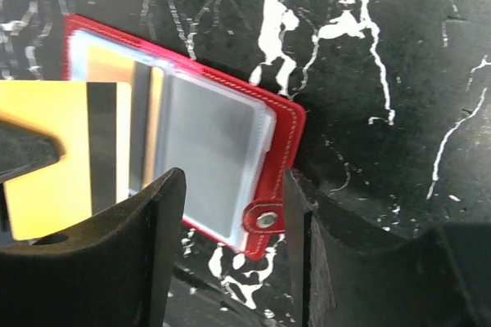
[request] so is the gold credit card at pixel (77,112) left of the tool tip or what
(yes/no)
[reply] Yes
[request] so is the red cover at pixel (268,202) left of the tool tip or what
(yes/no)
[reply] No
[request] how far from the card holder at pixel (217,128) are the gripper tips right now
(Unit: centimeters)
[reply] 4.1
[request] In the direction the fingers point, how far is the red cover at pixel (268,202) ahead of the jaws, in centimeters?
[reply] 0.8
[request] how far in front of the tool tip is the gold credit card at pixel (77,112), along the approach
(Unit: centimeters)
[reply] 2.6
